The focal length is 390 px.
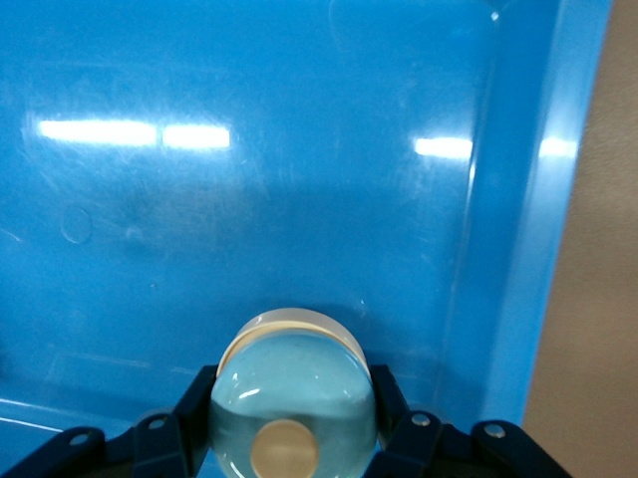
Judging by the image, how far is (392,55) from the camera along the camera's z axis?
5.85 inches

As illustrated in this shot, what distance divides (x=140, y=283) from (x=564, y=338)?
0.188 metres

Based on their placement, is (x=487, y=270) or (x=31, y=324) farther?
(x=31, y=324)

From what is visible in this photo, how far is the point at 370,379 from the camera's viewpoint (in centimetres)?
13.3

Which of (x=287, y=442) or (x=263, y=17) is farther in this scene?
(x=263, y=17)

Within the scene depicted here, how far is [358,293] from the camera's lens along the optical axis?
164mm

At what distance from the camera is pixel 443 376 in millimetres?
162

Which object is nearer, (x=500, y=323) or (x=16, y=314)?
(x=500, y=323)

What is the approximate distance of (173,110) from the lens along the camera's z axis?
165mm

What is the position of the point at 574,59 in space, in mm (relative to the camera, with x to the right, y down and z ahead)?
(77, -55, 115)

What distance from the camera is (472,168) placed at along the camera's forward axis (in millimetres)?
150

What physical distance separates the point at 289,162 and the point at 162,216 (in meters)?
0.063

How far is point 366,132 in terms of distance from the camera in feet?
0.506

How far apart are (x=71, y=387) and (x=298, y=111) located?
0.587 ft

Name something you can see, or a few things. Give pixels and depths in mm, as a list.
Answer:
- tray [538, 250]: 125 mm

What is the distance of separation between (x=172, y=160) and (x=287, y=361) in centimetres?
10.2

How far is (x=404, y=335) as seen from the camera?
16.4 cm

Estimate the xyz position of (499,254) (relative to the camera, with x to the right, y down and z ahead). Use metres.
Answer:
(0.062, 0.005, 0.133)
